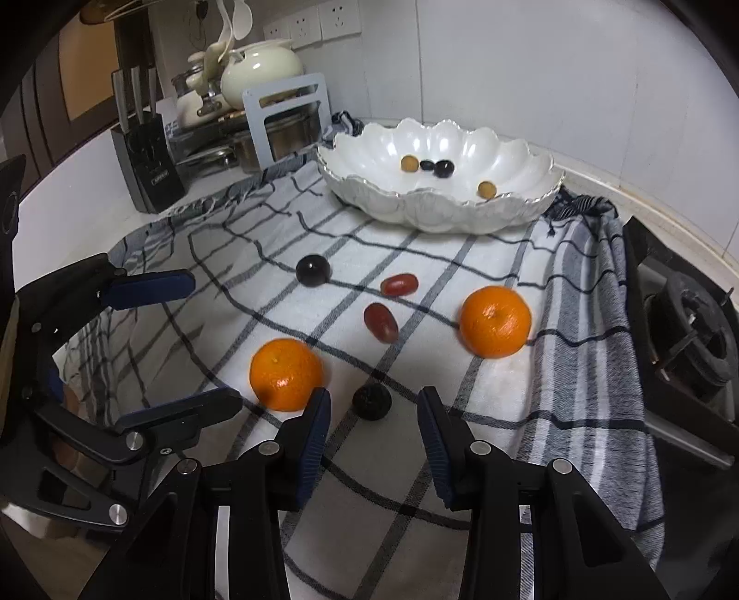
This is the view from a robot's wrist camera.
**Question:** Would you mind estimating how wide the dark round fruit at [313, 270] is?
**Answer:** 3.0 cm

**Question:** Set the gripper width for the small dark wrinkled fruit at [372, 402]: how wide is it?
**Answer:** 2.4 cm

**Question:** Checking: how far is the small dark wrinkled fruit at [372, 402] from my camera right now?
**Answer:** 15.4 cm

**Question:** For my depth test, please say which of the dark round fruit at [313, 270] and the checked cloth is the farther object.
**Answer:** the dark round fruit

**Question:** What's the length of the vector from the white scalloped bowl at [444, 217] to the small dark wrinkled fruit at [372, 402]?
**Answer:** 15.4 cm

**Question:** Give the depth of the white scalloped bowl relative to the camera.
**Answer:** 21.6 cm

